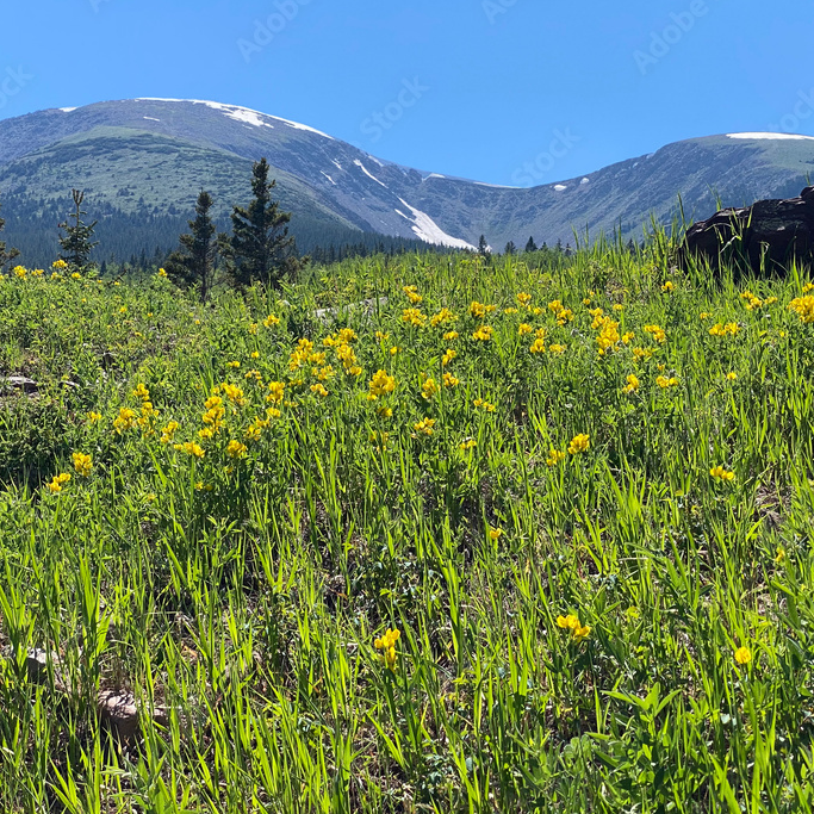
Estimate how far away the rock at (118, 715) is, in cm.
296.7
